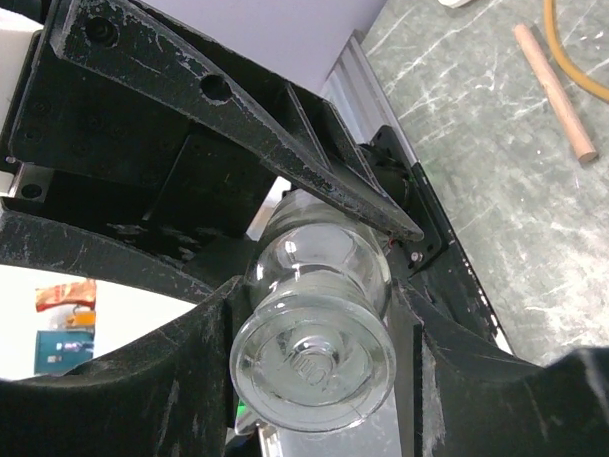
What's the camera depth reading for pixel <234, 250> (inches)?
Approx. 7.4 in.

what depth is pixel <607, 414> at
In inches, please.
Approx. 1.2 in.

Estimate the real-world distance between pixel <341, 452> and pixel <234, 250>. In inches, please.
Approx. 19.5 in.

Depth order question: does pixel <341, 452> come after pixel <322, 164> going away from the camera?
Yes.

